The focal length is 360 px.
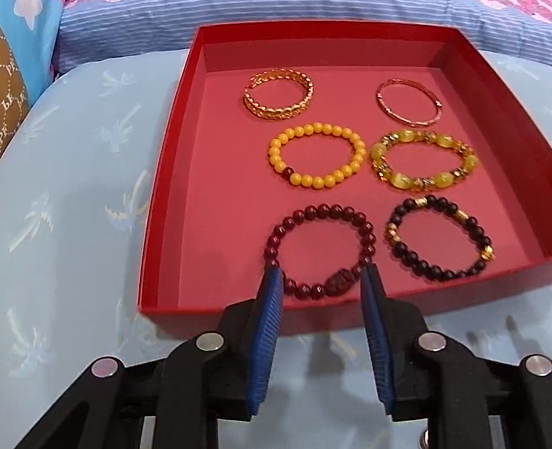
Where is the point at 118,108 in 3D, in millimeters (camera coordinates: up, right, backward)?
(99, -145, -287)

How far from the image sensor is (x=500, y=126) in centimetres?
22.9

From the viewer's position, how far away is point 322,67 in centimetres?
30.2

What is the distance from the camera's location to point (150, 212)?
6.47 inches

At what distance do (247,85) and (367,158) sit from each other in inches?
4.97

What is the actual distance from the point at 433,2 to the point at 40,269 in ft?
1.54

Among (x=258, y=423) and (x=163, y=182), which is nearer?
(x=258, y=423)

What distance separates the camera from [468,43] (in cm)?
25.1

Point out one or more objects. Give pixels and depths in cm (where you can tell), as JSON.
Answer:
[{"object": "pale blue tabletop", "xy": [48, 245], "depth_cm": 21.3}, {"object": "gold chain bangle", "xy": [278, 93]}, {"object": "black bead bracelet", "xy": [440, 238]}, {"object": "thin rose-gold bangle", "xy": [408, 100]}, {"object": "dark red bead bracelet", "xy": [322, 250]}, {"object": "yellow stone bracelet", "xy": [425, 160]}]

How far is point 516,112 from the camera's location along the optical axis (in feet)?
0.68

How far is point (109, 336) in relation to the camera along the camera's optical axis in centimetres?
18.1

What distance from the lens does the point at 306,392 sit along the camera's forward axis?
0.16 m

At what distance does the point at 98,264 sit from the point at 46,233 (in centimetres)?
5.6

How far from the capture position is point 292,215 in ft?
0.70

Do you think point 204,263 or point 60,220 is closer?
point 204,263

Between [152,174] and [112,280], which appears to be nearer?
[112,280]

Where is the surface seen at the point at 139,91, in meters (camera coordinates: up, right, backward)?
(0.119, -0.130, -0.299)

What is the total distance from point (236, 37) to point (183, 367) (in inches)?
10.97
